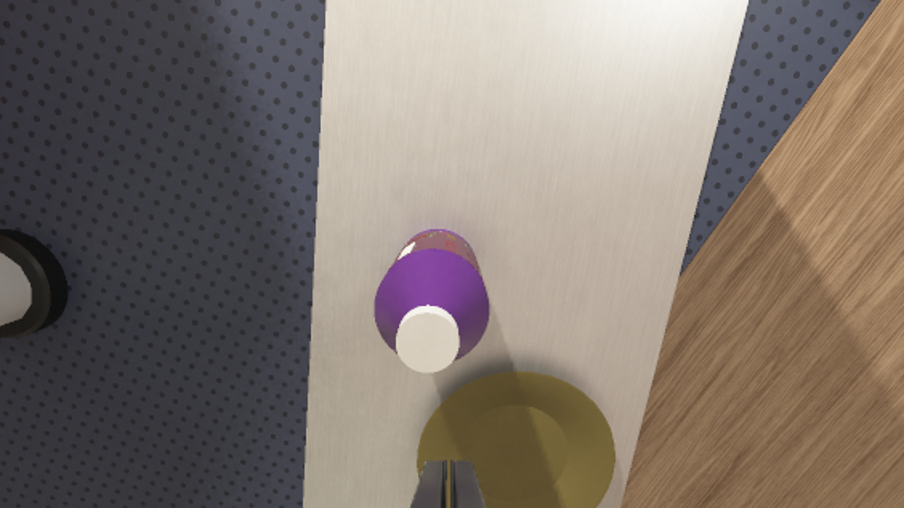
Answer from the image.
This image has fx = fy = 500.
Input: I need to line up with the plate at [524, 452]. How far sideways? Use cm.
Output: right by 6.9
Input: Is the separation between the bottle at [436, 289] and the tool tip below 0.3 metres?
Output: yes
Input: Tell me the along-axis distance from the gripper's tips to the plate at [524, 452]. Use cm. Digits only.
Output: 28.7
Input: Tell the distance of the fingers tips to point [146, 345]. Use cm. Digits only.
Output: 40.6
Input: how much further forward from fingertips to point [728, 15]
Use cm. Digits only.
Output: 29.6
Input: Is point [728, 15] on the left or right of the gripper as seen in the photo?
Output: right
